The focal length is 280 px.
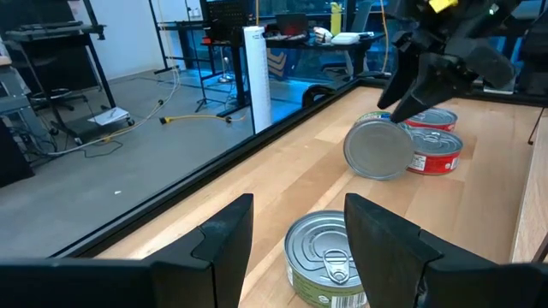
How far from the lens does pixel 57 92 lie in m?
3.05

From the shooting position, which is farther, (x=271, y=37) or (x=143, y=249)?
(x=271, y=37)

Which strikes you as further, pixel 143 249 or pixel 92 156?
pixel 92 156

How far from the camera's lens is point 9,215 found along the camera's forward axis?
73.86 inches

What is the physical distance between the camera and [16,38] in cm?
252.0

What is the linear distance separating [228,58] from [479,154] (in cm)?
405.2

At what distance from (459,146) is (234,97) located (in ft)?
11.34

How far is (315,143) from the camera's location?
0.47 metres

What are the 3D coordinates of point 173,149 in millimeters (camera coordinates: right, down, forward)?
(-958, -74, 2573)

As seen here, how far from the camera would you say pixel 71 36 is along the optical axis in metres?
2.77

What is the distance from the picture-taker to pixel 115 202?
1.91m

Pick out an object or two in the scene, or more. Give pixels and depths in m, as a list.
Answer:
- silver-topped tin (330, 257): 0.227 m

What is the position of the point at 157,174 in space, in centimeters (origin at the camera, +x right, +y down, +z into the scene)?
(-94.5, 13.4, 219.0)

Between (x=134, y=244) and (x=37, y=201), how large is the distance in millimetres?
2317

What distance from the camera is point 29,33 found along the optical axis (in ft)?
8.33

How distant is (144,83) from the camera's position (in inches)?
182.86

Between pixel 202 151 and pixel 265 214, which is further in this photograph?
pixel 202 151

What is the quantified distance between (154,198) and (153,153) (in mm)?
2374
